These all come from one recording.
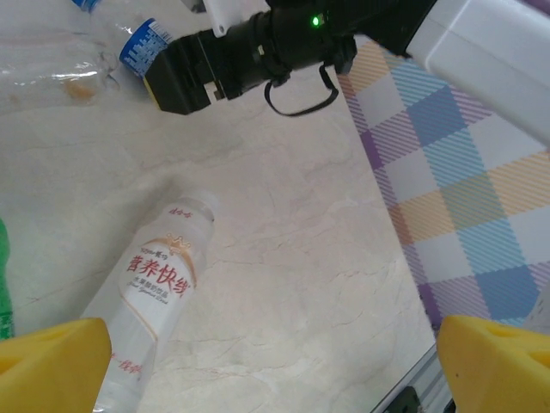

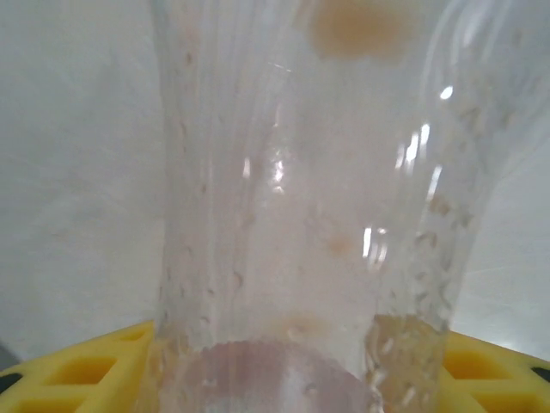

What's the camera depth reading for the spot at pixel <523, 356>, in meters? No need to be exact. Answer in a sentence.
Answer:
The spot at pixel <523, 356> is at a depth of 0.07m.
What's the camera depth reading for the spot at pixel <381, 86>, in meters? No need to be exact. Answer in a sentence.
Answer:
From where the picture was taken, the spot at pixel <381, 86> is about 0.24m away.
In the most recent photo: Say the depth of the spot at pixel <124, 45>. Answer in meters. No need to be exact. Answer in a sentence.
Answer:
The depth at the spot at pixel <124, 45> is 0.26m.
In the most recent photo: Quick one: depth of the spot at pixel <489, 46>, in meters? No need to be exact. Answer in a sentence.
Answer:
The spot at pixel <489, 46> sits 0.23m from the camera.
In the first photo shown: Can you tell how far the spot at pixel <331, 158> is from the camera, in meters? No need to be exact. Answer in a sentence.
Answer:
The depth of the spot at pixel <331, 158> is 0.58m.
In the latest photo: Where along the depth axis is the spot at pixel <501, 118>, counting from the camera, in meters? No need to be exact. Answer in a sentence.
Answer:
The spot at pixel <501, 118> appears at a camera distance of 0.23m.
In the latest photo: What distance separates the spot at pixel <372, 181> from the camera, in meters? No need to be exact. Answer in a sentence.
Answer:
The spot at pixel <372, 181> has a depth from the camera of 0.24m.
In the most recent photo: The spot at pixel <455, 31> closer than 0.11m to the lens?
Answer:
no
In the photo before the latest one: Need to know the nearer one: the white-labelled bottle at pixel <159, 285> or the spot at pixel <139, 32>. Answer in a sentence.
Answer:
When the white-labelled bottle at pixel <159, 285> and the spot at pixel <139, 32> are compared by distance to the camera, the closer is the white-labelled bottle at pixel <159, 285>.
